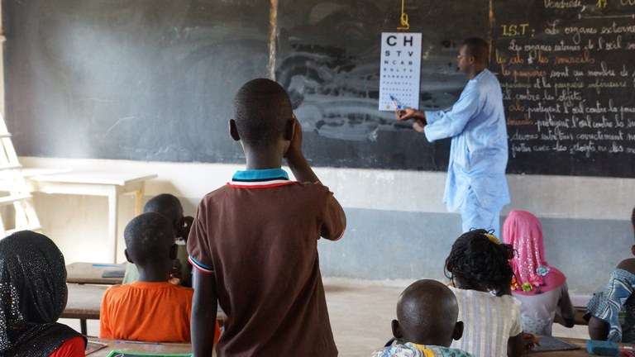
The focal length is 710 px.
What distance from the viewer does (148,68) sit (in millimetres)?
5270

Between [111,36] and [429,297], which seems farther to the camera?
[111,36]

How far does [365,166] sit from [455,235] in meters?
0.81

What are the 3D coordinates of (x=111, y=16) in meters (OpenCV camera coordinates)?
(-1.54, -1.21, 5.29)

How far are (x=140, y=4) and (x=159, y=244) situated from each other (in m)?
3.52

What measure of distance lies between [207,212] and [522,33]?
379 cm

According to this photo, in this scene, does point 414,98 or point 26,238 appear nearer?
point 26,238

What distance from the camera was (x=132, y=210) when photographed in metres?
5.40

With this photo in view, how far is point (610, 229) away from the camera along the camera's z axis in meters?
4.83

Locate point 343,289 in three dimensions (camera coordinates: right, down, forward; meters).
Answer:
(0.18, 0.79, 5.02)

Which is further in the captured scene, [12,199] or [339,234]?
[12,199]

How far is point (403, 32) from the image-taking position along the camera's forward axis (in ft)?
16.2

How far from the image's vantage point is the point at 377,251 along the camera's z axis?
5.14 meters

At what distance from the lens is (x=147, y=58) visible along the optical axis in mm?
5266

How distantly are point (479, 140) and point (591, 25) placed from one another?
45.4 inches

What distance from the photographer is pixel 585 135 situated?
4809mm

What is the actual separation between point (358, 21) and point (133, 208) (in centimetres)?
219

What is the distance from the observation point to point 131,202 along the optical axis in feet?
17.7

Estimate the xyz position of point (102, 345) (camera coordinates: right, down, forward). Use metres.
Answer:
(-0.57, 0.44, 1.88)

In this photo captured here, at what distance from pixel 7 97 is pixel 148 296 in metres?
4.03

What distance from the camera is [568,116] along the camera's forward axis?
15.8 feet
